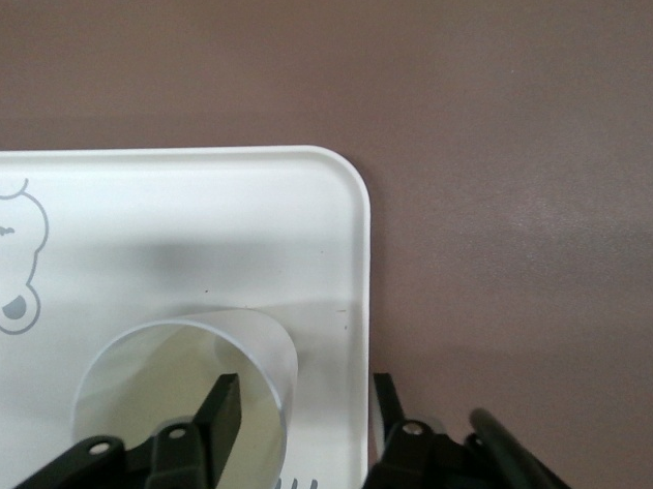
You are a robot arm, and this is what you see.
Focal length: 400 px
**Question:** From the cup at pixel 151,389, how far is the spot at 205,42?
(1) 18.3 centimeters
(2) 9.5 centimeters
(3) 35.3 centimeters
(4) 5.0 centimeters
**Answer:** 1

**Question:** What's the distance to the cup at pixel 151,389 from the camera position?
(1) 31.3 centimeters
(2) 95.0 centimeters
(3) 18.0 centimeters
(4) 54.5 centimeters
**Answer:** 3

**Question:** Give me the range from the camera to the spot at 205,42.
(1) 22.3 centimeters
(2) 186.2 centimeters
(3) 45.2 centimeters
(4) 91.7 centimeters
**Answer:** 1

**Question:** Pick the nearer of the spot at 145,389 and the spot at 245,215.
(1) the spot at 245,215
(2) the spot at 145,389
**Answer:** 2

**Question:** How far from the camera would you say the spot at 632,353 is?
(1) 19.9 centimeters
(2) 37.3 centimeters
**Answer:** 1

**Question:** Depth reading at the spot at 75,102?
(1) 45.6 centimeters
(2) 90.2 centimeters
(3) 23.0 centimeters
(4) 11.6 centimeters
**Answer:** 3

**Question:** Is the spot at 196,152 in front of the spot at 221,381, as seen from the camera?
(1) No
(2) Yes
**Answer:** 1

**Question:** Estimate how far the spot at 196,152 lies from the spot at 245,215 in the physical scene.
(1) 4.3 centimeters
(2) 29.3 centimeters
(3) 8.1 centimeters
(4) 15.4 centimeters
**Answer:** 1

